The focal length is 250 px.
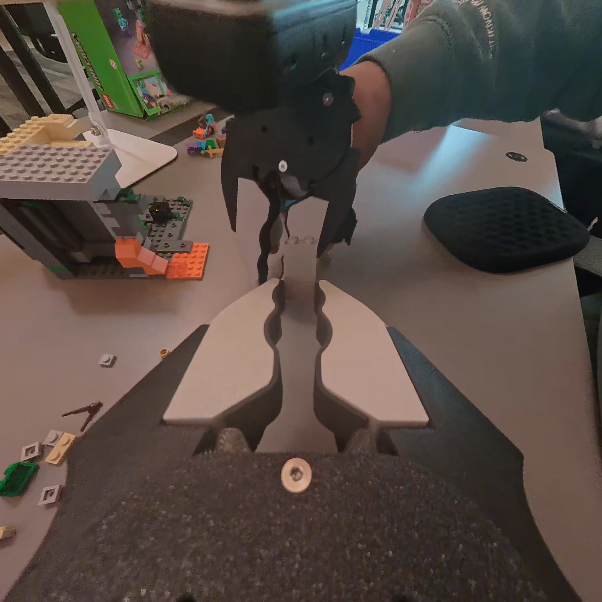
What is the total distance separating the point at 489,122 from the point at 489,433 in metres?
0.736

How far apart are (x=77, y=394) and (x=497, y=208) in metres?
0.462

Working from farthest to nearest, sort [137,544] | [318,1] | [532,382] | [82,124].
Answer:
[82,124] > [532,382] > [318,1] > [137,544]

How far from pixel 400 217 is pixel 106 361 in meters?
0.343

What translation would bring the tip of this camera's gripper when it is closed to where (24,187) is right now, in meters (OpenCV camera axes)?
(-0.177, -0.064, 0.020)

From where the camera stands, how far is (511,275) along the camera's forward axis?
0.275 meters

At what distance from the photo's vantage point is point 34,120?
20.9 cm

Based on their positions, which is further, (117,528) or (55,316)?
(55,316)

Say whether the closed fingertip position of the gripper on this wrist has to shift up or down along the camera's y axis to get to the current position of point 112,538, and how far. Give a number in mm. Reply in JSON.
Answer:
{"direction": "down", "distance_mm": 47}

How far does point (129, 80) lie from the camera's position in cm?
39.8

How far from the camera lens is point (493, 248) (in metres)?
0.269

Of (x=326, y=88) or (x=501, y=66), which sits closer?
(x=326, y=88)

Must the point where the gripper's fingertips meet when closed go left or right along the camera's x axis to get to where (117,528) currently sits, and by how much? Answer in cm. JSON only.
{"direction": "left", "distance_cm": 2.9}

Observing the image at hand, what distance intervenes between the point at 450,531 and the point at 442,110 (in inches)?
10.30

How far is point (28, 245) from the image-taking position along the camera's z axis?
0.202 metres

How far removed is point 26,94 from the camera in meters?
1.280

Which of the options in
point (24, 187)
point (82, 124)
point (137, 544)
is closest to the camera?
point (137, 544)

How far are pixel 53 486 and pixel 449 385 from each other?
0.702 feet

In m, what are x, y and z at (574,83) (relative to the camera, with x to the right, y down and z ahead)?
(0.202, -0.161, 0.187)

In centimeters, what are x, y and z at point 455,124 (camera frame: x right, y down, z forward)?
(32.3, -36.9, 52.8)

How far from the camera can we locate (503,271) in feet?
0.900

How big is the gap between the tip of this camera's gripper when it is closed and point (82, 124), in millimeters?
539

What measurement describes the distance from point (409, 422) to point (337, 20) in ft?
0.503

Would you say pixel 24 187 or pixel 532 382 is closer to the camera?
pixel 24 187

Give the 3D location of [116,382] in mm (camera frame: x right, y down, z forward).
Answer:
(-135, 60, 185)

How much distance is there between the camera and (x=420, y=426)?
63mm

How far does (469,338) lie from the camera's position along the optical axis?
0.226 meters
